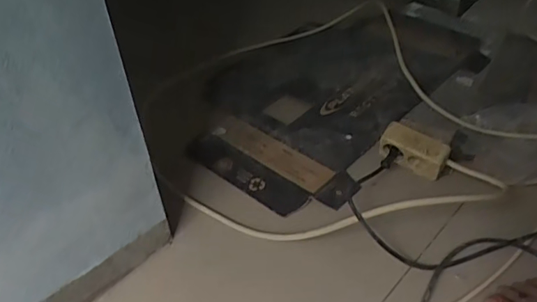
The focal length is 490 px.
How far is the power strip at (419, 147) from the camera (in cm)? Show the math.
Edge pixels: (381, 136), (445, 165)
Actual size ≈ 11.5 cm
Size in the image = √((445 − 381)² + (165 − 136)²) = 70 px
Distance from the camera = focal length × actual size / size in the image = 490 × 11.5 / 70 = 80.5 cm
